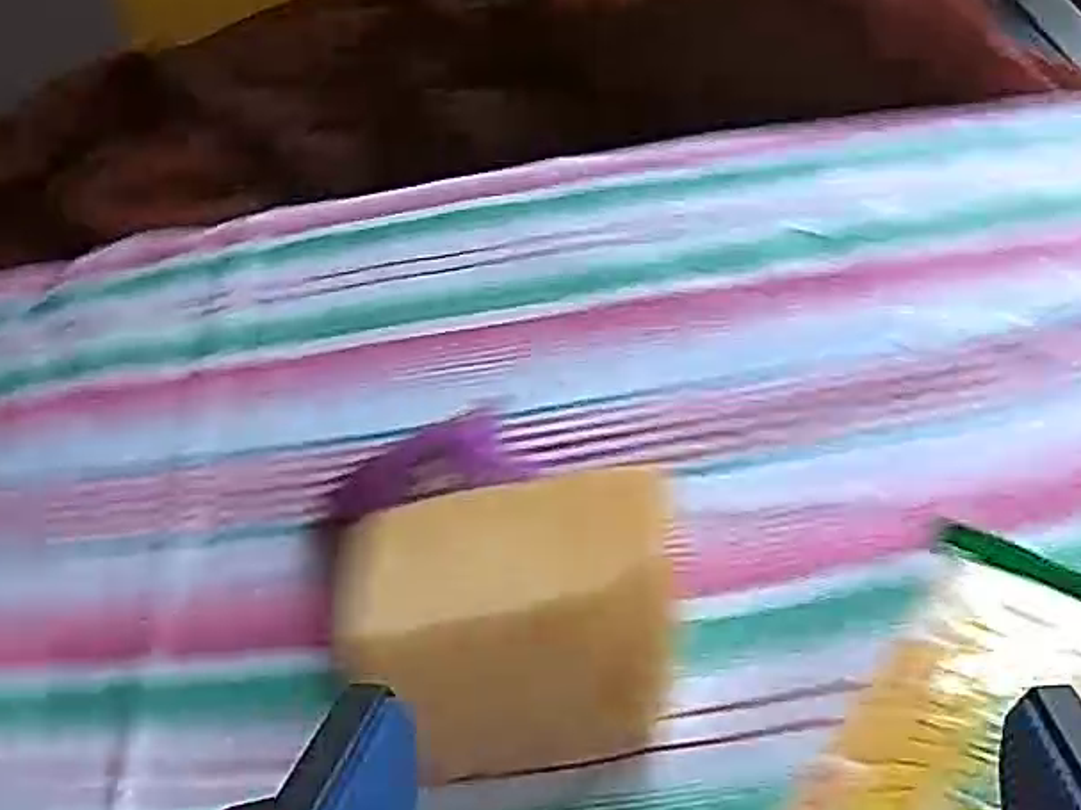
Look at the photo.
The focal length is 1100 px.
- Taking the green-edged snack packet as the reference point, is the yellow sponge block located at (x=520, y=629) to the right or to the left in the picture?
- left
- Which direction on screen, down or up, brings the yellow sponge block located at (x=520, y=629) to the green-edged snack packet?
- down
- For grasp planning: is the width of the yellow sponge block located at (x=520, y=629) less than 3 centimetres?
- no
